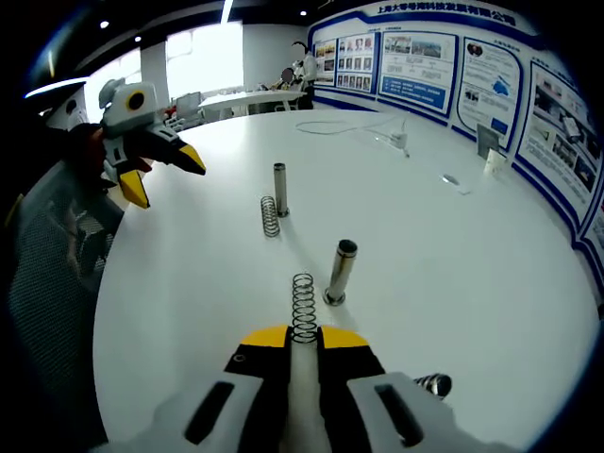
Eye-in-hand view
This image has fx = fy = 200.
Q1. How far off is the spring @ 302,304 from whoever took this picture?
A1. roughly 14.2 centimetres

